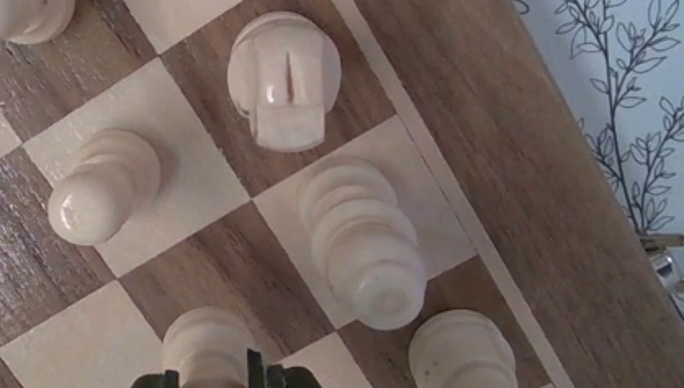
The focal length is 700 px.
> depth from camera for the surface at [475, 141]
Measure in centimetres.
about 12.9 cm
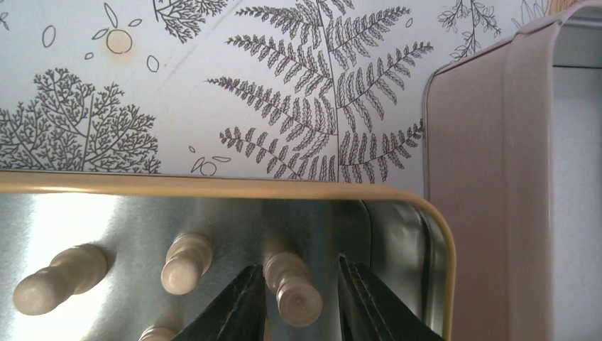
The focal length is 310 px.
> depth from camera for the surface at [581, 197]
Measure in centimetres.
about 16.6 cm
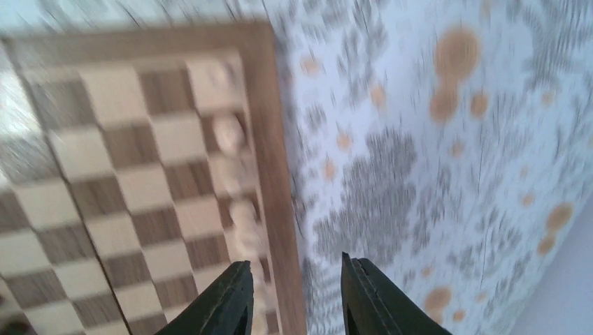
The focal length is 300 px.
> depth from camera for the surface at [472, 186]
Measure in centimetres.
about 31.0 cm
